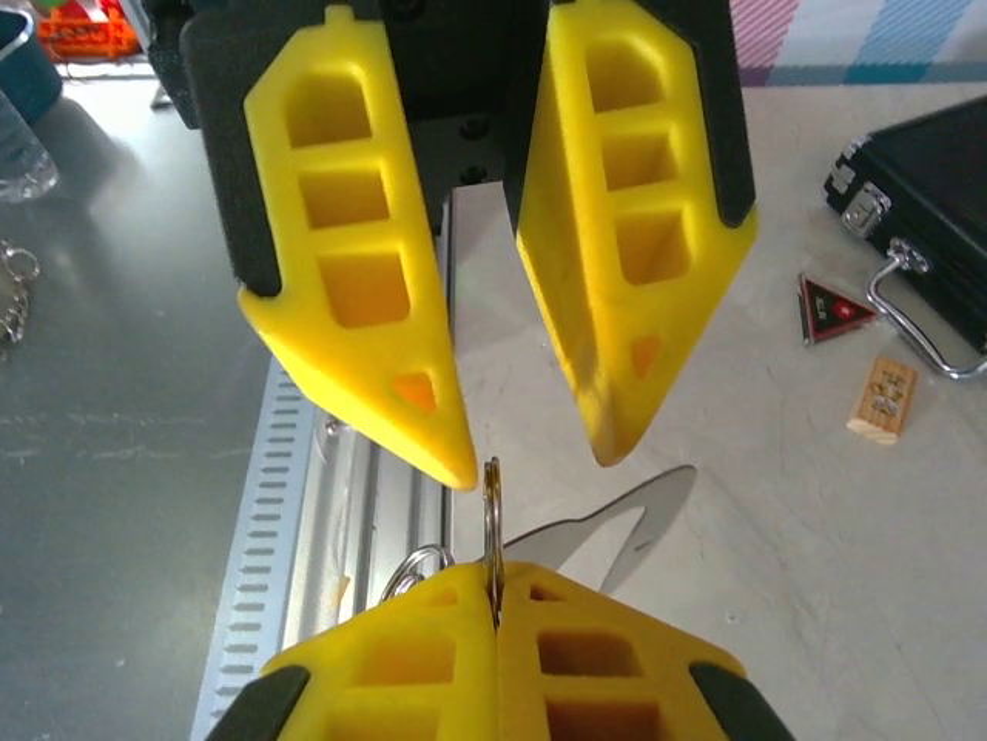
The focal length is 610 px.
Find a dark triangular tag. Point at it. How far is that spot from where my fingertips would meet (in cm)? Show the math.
Where the fingertips would meet: pixel (496, 601), depth ≈ 9.3 cm
Dark triangular tag: pixel (830, 315), depth ≈ 45.6 cm
Ahead = object depth − fingertip depth = 45.6 − 9.3 = 36.3 cm
Right of the fingertips ≈ 25.9 cm
Down from the fingertips ≈ -7.8 cm
Distance = √(ahead² + right² + down²) = √(36.3² + 25.9² + (-7.8)²) = 45.3 cm
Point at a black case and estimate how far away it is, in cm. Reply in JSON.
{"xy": [910, 184], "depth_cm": 44.9}
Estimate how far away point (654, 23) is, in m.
0.09
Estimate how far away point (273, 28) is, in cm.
8.1
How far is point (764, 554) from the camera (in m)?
0.37
